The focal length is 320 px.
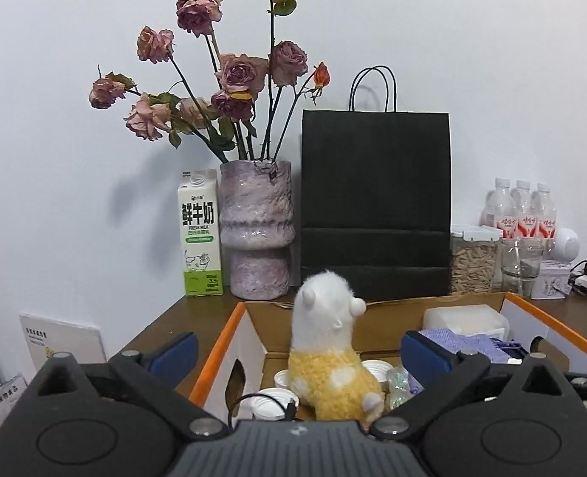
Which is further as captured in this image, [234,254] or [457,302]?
[234,254]

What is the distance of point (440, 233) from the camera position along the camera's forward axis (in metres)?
0.493

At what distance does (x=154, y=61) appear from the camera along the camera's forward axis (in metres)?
0.439

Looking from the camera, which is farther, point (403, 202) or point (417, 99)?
point (417, 99)

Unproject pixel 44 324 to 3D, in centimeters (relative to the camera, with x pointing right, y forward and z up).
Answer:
(-81.1, 76.7, -26.5)

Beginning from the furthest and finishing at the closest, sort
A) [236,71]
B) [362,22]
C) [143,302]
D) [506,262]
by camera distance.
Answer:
[143,302] → [362,22] → [506,262] → [236,71]

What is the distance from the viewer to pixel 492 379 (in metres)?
0.075

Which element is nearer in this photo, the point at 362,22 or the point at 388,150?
the point at 388,150

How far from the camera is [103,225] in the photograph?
2.273ft

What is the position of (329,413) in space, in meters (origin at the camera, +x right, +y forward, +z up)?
(0.026, 0.207, -0.128)

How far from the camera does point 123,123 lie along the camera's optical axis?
64.7 cm

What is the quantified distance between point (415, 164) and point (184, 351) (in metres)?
0.469

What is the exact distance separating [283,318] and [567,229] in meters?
0.672

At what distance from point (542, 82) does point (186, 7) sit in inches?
30.17

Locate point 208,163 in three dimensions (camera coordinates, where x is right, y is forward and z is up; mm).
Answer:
(-179, 642, 159)

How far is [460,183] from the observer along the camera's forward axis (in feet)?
1.933

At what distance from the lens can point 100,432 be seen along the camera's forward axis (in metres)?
0.047

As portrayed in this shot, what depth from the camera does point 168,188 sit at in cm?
65.9

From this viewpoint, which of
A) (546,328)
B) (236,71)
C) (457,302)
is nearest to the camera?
(546,328)

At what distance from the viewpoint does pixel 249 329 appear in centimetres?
32.5

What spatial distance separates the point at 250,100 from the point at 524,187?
0.574 m

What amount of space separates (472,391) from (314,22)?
70.6cm

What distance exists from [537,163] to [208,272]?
75.4 centimetres
